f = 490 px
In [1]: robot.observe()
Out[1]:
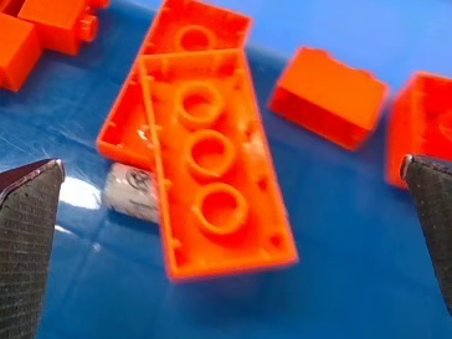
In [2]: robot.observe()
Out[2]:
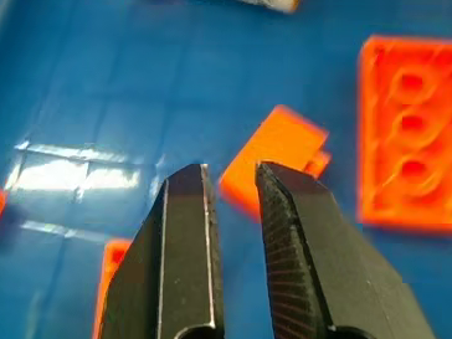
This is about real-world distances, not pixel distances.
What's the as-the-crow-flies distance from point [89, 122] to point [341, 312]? 15cm
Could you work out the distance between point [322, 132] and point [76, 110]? 10cm
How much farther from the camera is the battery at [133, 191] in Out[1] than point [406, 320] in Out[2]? 8cm
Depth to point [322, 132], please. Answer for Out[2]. 18cm
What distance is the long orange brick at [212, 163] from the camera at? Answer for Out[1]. 13cm
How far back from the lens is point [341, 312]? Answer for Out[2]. 6cm
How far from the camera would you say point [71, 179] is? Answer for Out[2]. 18cm
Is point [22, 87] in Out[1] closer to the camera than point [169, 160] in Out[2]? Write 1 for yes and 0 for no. 1
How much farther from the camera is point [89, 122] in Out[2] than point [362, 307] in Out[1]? 4cm
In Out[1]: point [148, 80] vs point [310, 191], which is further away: Point [310, 191]
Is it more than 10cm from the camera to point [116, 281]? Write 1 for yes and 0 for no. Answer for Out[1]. 1
